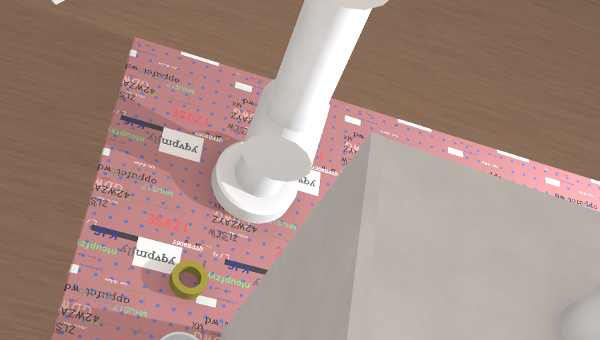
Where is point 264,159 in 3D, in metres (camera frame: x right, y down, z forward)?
(-0.048, -0.014, 1.202)

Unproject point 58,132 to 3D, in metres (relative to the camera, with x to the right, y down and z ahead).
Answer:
(-0.625, -0.098, 2.302)

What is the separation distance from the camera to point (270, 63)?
267.5cm

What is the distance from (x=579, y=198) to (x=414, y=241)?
909mm

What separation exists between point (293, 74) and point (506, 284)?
0.423m

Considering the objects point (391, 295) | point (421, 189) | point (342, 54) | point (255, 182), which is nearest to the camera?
point (391, 295)

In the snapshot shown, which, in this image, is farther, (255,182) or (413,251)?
(255,182)

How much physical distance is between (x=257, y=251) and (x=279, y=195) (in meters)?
0.090

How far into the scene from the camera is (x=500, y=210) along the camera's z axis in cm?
81.9

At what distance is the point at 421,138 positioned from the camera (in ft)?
5.002

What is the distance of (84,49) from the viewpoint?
2.464 metres

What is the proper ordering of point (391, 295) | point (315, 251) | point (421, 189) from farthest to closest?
point (315, 251) > point (421, 189) > point (391, 295)

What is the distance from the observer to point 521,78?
9.945 feet

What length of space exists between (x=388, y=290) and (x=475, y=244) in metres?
0.104

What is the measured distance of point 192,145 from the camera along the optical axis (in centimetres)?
135.4

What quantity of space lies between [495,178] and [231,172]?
0.553 meters

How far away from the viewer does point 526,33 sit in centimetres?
316.4

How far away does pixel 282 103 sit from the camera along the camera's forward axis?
113.4 centimetres

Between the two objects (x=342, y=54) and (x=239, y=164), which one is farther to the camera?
(x=239, y=164)

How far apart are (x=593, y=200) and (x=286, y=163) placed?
2.218 ft

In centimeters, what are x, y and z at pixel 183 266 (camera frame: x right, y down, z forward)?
(-16.0, 13.3, 122.3)

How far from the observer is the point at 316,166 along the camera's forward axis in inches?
55.75
